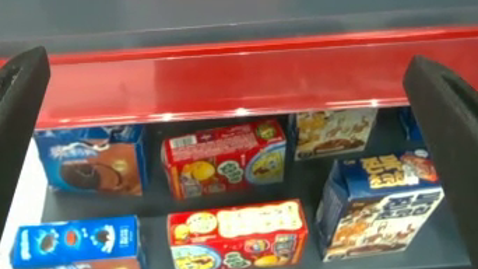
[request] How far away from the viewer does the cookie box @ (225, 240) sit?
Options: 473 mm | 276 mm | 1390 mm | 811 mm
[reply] 473 mm
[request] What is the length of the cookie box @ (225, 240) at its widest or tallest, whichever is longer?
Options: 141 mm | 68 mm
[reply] 141 mm
